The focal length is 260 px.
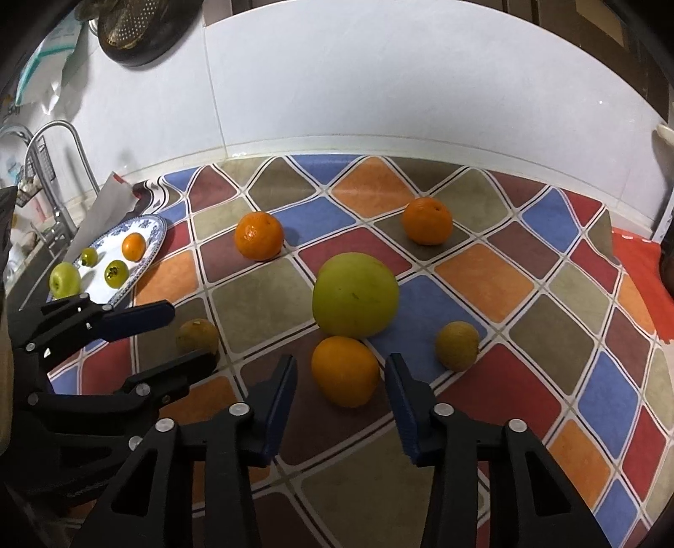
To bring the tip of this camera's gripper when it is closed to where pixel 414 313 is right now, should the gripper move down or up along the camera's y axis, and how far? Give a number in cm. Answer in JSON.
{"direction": "up", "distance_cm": 2.1}

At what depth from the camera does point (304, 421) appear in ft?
0.406

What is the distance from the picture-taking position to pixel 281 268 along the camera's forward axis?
0.203 meters

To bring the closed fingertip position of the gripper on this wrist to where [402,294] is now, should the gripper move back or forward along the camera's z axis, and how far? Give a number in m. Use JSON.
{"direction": "forward", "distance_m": 0.050}

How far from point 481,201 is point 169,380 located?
308 millimetres

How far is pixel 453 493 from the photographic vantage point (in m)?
0.042

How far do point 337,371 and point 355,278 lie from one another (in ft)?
0.152

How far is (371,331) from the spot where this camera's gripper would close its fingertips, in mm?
22

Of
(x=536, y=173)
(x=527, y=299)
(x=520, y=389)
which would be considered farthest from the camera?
(x=536, y=173)

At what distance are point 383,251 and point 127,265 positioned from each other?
0.919 feet

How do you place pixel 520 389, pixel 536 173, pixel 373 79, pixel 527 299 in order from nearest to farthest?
1. pixel 520 389
2. pixel 527 299
3. pixel 373 79
4. pixel 536 173

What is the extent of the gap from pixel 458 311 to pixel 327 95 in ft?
0.853

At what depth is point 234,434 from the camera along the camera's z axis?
0.065 m

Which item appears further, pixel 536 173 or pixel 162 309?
pixel 536 173

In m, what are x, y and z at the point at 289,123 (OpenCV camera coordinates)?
(-0.062, -0.201, 0.264)

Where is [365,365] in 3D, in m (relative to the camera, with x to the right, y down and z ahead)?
(0.011, 0.035, 0.117)

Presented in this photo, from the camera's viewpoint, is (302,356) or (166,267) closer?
(302,356)

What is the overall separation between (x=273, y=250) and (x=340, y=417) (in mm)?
134

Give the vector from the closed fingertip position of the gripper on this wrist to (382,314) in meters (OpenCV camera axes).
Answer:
(0.020, -0.024, 0.002)

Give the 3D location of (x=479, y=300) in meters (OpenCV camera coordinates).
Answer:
(0.101, 0.008, 0.171)

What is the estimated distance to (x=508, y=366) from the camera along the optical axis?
0.439 ft

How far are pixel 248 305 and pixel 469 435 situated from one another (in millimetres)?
161

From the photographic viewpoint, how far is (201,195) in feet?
1.025

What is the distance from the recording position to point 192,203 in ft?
1.021

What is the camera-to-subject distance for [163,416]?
4.75 inches

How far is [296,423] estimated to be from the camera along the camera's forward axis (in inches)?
4.84
